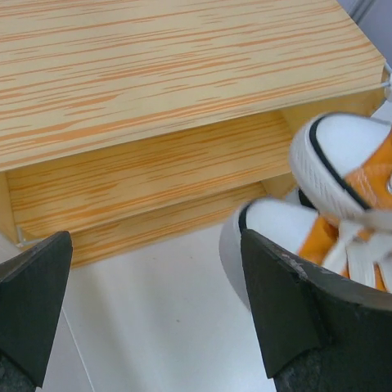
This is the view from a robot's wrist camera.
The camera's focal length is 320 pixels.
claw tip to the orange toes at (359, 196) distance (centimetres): 13.4
